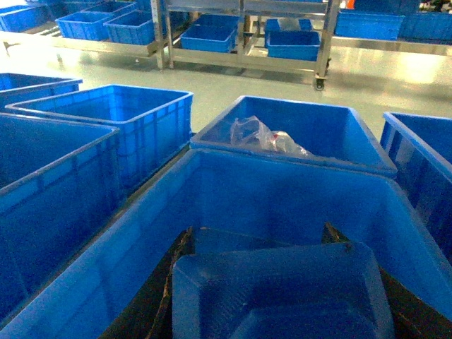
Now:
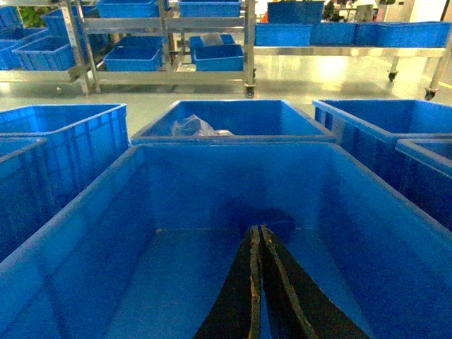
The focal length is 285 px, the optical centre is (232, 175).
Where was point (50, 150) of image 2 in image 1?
[121, 137]
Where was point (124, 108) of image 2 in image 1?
[191, 97]
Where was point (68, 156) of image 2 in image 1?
[136, 143]
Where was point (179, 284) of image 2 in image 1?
hidden
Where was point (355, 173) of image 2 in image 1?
[407, 222]
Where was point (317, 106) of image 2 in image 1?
[387, 121]
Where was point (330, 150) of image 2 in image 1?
[386, 187]
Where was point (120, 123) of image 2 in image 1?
[185, 112]
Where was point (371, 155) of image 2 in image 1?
[436, 192]
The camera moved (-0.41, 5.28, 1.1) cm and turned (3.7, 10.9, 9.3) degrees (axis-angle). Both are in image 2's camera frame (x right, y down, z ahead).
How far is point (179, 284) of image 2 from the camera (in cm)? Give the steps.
Same point in image 1: hidden, so can't triangulate
Depth ≈ 38.8 cm
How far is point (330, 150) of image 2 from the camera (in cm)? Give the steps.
Same point in image 1: (386, 187)
Lens distortion: small
Corrected for the turn = (386, 187) rotated by (-3.7, -10.9, -9.3) degrees = (324, 185)
Disparity in y = 185 − 150 = 35 px
Pixels from centre = 185 − 175 = 10 px
Depth = (focal length × move down − pixels from centre × move ahead) / disparity = (285 × 5.28 − 10 × 1.1) / 35 = (1504.8 − 11) / 35 = 1493.8 / 35 = 42.7 cm
